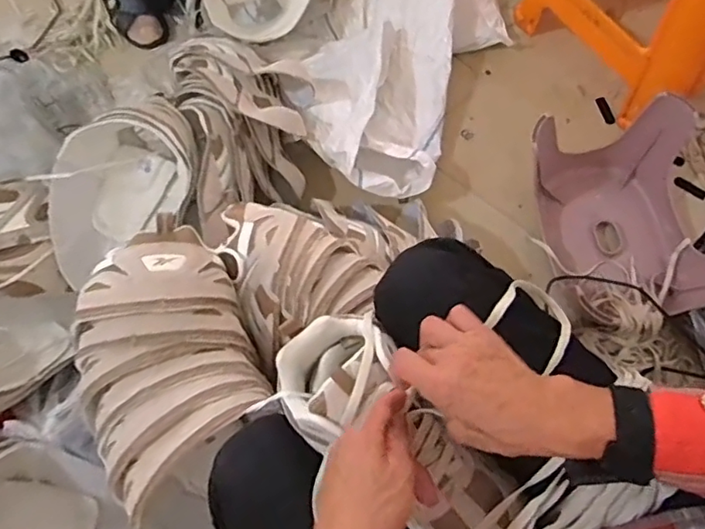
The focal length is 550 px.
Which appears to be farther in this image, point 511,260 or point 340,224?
point 511,260

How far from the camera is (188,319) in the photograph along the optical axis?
599 mm

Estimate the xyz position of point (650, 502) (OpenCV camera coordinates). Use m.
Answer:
(0.222, 0.175, 0.404)

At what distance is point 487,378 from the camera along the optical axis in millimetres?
391

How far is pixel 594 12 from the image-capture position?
819 millimetres

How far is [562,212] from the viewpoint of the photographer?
889 millimetres

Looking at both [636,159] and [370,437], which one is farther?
[636,159]

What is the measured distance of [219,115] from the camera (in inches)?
34.82

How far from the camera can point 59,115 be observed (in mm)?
1083

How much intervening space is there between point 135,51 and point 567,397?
1106 mm

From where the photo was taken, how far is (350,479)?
1.224 feet

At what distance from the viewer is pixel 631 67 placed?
816mm

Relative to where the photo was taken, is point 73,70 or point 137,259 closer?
point 137,259

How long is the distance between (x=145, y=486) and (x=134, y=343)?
129mm

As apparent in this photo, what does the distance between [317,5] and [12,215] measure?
58.9 centimetres

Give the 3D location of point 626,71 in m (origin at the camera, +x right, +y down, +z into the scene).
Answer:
(0.455, -0.320, 0.832)

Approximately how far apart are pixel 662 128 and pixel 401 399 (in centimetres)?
63.6

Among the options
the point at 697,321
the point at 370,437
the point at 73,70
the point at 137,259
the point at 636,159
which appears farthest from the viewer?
the point at 73,70

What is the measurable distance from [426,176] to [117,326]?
1.597ft

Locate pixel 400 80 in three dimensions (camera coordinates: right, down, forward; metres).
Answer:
(0.090, -0.340, 0.982)

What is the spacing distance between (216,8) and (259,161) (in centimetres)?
26.8

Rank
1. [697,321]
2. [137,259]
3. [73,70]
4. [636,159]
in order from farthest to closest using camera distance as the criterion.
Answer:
[73,70], [636,159], [697,321], [137,259]

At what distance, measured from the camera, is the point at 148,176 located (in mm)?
952
